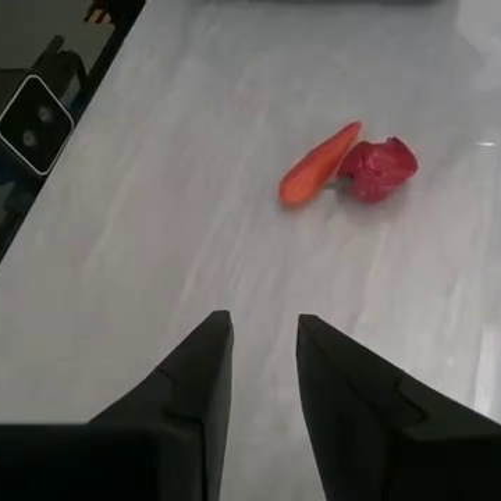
Prompt: How far back from the lens is the red berry? A rough figure will do. Say it as you would aloud.
Response: Twenty centimetres

Prompt: Tell me the distance from the viewpoint to the orange-red carrot-like stick. A rough figure will do. Say it as you would aloud.
Response: Twenty-two centimetres

